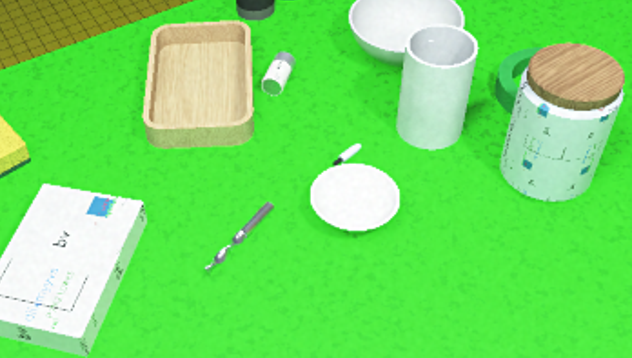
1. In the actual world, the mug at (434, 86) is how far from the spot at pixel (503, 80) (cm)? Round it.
Straight line: 14cm.
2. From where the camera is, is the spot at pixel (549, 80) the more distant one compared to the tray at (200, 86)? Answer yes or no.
No.
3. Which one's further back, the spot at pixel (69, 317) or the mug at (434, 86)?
The mug at (434, 86), I'd say.
